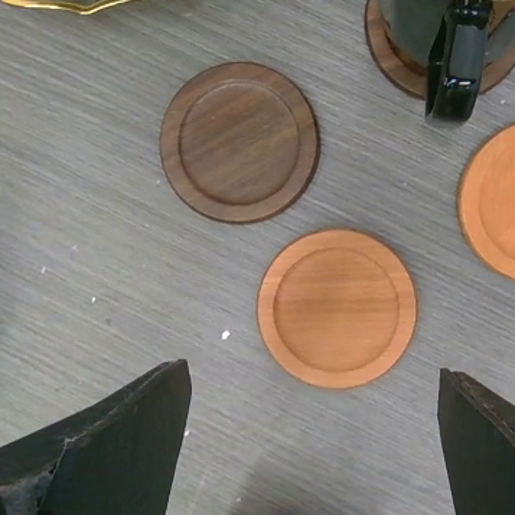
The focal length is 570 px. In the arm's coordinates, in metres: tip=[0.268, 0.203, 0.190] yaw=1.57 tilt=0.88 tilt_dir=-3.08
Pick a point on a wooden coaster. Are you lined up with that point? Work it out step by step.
Wooden coaster: pixel (240, 130)
Spot straight below the gripper: (338, 347)
Gap right in the picture ≈ -0.055 m
Gap up in the picture ≈ 0.121 m
Picture right, in the arm's axes = (cos(yaw), sin(yaw)) = (cos(1.57), sin(1.57)) = (0.001, 1.000)
Picture up, in the arm's axes = (-sin(yaw), cos(yaw)) = (-1.000, 0.001)
Move = gap right × picture right + gap up × picture up = -0.055 × (0.001, 1.000) + 0.121 × (-1.000, 0.001) = (-0.121, -0.055) m
Target = tip + move = (0.268, 0.203) + (-0.121, -0.055) = (0.147, 0.148) m
Distance to move = √((-0.121)² + (-0.055)²) = 0.133 m
Lined up (within 0.02 m)? 0.133 ≥ 0.02, so no
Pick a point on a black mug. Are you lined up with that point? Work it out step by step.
Black mug: pixel (449, 33)
Spot straight below the gripper: (338, 347)
Gap right in the picture ≈ 0.046 m
Gap up in the picture ≈ 0.123 m
Picture right, in the arm's axes = (cos(yaw), sin(yaw)) = (cos(1.57), sin(1.57)) = (0.001, 1.000)
Picture up, in the arm's axes = (-sin(yaw), cos(yaw)) = (-1.000, 0.001)
Move = gap right × picture right + gap up × picture up = 0.046 × (0.001, 1.000) + 0.123 × (-1.000, 0.001) = (-0.123, 0.046) m
Target = tip + move = (0.268, 0.203) + (-0.123, 0.046) = (0.145, 0.249) m
Distance to move = √((-0.123)² + 0.046²) = 0.131 m
Lined up (within 0.02 m)? 0.131 ≥ 0.02, so no
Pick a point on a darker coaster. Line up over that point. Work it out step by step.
Darker coaster: pixel (394, 62)
Spot straight below the gripper: (338, 347)
Gap right in the picture ≈ 0.031 m
Gap up in the picture ≈ 0.156 m
Picture right, in the arm's axes = (cos(yaw), sin(yaw)) = (cos(1.57), sin(1.57)) = (0.001, 1.000)
Picture up, in the arm's axes = (-sin(yaw), cos(yaw)) = (-1.000, 0.001)
Move = gap right × picture right + gap up × picture up = 0.031 × (0.001, 1.000) + 0.156 × (-1.000, 0.001) = (-0.156, 0.031) m
Target = tip + move = (0.268, 0.203) + (-0.156, 0.031) = (0.112, 0.234) m
Distance to move = √((-0.156)² + 0.031²) = 0.159 m
Lined up before moving (within 0.02 m)? 0.159 ≥ 0.02, so no
